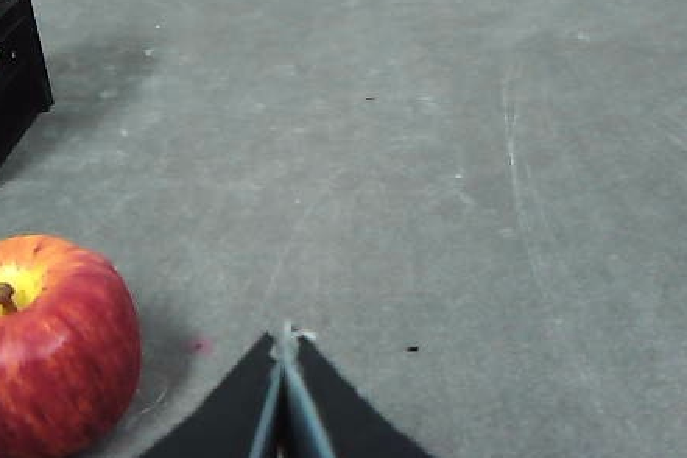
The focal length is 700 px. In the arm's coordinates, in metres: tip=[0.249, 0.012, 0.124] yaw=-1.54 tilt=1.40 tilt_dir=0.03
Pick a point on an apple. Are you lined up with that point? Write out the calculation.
Apple: at (27, 332)
Spot straight below the gripper: below the picture
Error right in the picture ≈ -0.079 m
Error up in the picture ≈ 0.062 m
Picture right, in the arm's axes = (cos(yaw), sin(yaw)) = (cos(-1.54), sin(-1.54)) = (0.031, -1.000)
Picture up, in the arm's axes = (-sin(yaw), cos(yaw)) = (1.000, 0.031)
Move = error right * picture right + error up * picture up = -0.079 * (0.031, -1.000) + 0.062 * (1.000, 0.031) = (0.060, 0.081) m
New position = tip + move = (0.249, 0.012) + (0.060, 0.081) = (0.309, 0.093) m
Distance to move = sqrt(0.060^2 + 0.081^2) = 0.101 m
Lined up (within 0.02 m)? 0.101 >= 0.02, so no
